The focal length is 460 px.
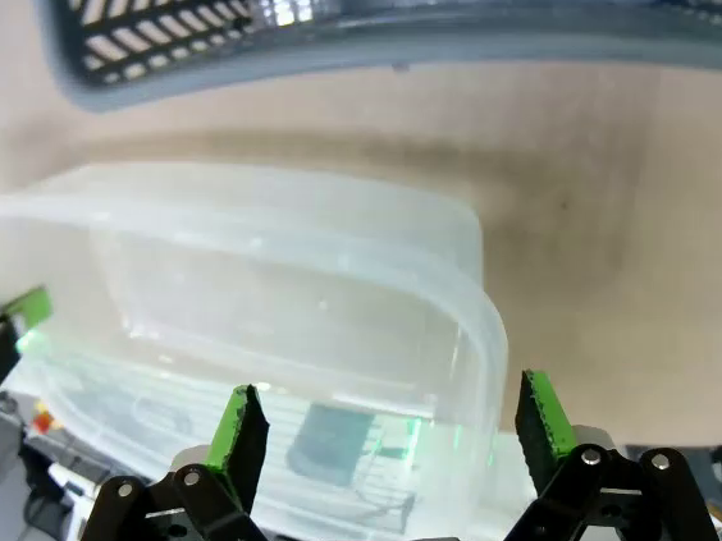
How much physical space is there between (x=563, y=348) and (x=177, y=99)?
27.2 centimetres

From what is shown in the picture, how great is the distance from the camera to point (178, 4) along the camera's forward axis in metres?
0.146

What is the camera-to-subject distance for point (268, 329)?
0.304 meters

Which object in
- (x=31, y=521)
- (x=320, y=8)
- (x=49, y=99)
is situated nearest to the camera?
(x=320, y=8)

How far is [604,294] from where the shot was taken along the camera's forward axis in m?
0.233

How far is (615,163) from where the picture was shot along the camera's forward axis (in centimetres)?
19.6

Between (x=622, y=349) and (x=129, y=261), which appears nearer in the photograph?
(x=622, y=349)

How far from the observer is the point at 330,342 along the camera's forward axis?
0.297 metres

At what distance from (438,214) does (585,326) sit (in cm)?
11.2

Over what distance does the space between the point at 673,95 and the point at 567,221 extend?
8.5 cm

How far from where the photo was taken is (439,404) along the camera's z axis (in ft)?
0.985

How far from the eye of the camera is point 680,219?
0.198 m

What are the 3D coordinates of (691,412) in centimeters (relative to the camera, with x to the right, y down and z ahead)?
(23.0, 9.8, 25.6)

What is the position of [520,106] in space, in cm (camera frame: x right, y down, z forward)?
(7.3, -7.6, 19.7)

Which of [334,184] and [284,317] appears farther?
[284,317]

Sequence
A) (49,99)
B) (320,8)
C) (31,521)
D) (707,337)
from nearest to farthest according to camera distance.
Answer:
(320,8) → (707,337) → (49,99) → (31,521)

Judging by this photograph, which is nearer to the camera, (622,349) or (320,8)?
(320,8)

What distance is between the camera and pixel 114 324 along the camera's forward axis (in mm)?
337

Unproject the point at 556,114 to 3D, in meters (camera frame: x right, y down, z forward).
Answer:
(0.089, -0.073, 0.194)

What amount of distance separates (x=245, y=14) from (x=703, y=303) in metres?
0.285

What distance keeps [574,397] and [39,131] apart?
0.431m

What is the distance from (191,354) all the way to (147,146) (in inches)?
6.24

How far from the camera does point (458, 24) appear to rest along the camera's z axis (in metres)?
0.087
